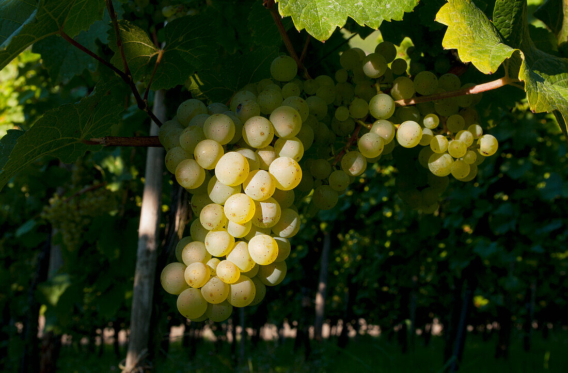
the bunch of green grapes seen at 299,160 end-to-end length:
16.3 cm
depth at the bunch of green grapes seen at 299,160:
27.2 cm
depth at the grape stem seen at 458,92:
27.6 cm
